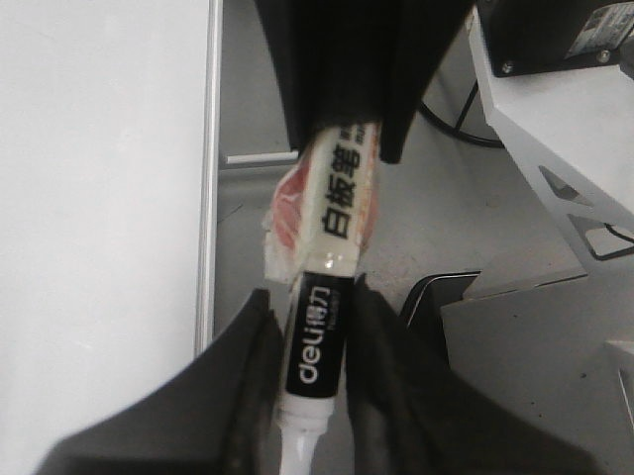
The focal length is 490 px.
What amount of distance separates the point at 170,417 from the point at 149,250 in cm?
32.3

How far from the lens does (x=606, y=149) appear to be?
39.1 centimetres

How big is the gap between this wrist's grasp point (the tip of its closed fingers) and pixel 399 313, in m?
0.903

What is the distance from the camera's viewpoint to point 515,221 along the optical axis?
1.050m

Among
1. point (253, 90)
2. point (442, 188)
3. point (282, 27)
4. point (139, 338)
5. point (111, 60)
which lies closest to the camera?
point (282, 27)

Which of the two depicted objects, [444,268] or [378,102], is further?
[444,268]

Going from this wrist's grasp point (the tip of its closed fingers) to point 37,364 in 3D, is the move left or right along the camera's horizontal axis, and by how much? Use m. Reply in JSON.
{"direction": "left", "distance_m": 0.159}

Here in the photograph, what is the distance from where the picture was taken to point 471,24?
0.406 m

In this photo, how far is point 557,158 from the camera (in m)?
0.402

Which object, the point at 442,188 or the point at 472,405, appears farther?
the point at 442,188

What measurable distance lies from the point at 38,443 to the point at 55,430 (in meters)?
0.011

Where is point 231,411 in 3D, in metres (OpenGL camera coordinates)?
(-0.011, -0.025, -0.064)

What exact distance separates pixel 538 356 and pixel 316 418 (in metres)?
0.541

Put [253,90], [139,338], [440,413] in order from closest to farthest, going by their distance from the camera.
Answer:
[440,413] < [139,338] < [253,90]

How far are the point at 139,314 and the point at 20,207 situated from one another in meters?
0.104

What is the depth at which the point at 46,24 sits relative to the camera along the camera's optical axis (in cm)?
33.7

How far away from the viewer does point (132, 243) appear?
355mm

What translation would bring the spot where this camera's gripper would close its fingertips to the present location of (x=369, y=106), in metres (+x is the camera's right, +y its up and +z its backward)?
(0.013, 0.060, -0.002)

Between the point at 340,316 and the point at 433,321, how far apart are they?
79.6 centimetres

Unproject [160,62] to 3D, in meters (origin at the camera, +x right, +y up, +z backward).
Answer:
(-0.136, 0.135, -0.428)

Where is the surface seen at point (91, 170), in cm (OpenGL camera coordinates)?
(-15.6, 3.2, -34.0)

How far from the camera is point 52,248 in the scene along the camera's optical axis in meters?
0.304

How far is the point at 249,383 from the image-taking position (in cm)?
7.3

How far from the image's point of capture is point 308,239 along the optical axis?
4.80 inches

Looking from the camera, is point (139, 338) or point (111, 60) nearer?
point (139, 338)

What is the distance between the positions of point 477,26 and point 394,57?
0.334 m

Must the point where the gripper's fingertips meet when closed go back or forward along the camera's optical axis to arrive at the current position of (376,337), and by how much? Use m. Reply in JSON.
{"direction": "back", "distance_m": 0.027}
